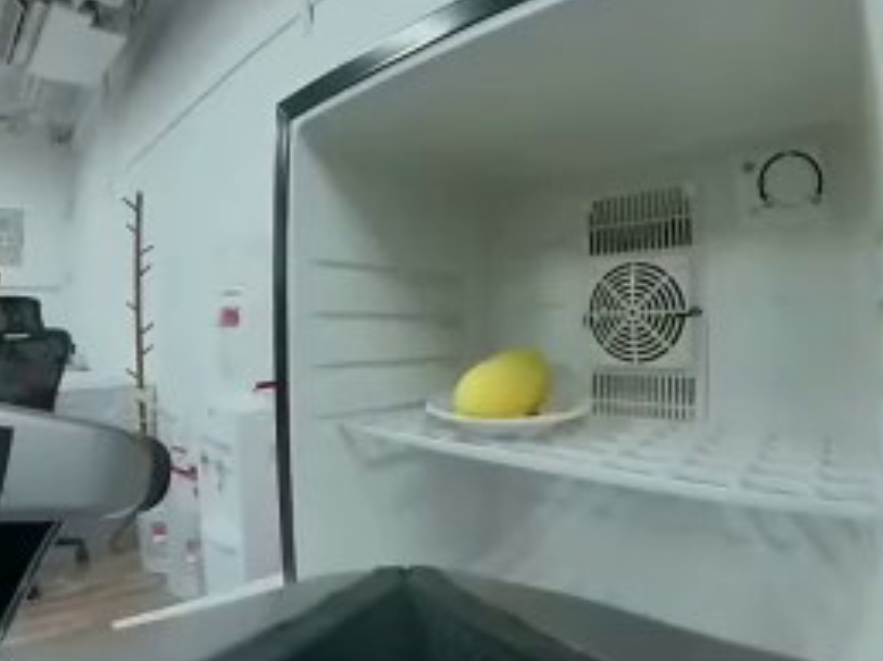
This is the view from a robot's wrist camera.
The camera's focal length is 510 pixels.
nearest to cam (the white plate|the round fan grille) = the white plate
Euclidean distance the white plate at (509,417) to the round fan grille at (639,315) = 149 mm
breadth of the round fan grille = 84 mm
